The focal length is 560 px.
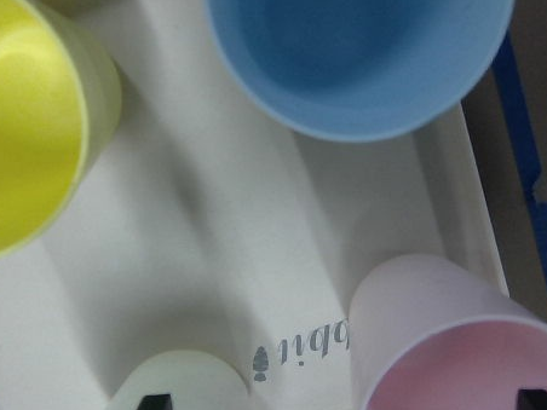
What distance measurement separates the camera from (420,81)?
16.3 centimetres

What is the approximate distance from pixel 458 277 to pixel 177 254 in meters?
0.114

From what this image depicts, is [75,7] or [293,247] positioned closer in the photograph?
[75,7]

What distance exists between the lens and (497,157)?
235mm

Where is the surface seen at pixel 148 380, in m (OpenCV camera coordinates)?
(-0.049, 0.069, 0.224)

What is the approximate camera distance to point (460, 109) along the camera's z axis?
22.6 cm

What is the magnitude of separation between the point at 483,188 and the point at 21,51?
0.193 metres

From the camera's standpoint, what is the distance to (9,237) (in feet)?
0.509

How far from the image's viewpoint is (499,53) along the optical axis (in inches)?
8.82

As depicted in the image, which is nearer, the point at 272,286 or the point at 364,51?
the point at 364,51

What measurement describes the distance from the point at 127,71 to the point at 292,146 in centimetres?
7.0

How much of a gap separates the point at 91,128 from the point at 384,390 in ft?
0.519

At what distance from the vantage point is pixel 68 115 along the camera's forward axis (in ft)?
0.722

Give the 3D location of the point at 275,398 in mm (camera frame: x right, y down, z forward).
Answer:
(1, 89, 258)

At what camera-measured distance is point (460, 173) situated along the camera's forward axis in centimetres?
23.3

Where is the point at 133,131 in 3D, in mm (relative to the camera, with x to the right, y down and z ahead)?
(-55, -29, 225)

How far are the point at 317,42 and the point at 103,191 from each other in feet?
0.343

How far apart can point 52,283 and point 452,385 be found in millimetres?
174

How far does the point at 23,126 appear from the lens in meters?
0.220

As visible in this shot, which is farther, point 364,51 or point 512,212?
point 512,212

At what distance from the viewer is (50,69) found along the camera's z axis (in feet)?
0.707
